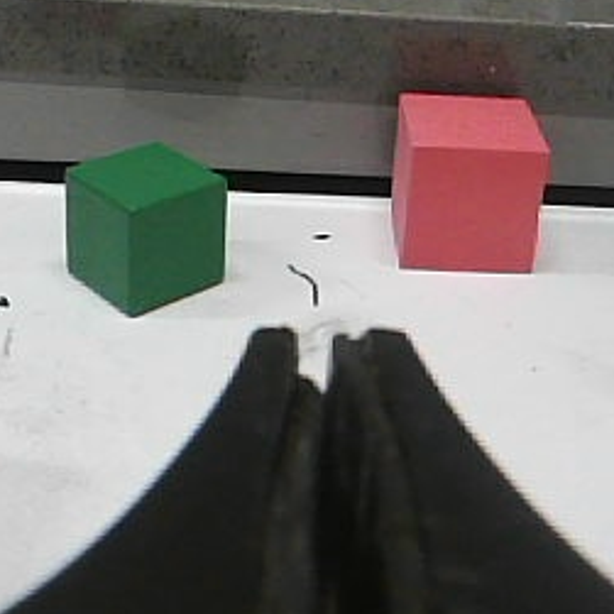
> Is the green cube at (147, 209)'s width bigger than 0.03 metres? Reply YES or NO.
YES.
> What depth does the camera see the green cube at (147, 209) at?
About 468 millimetres.
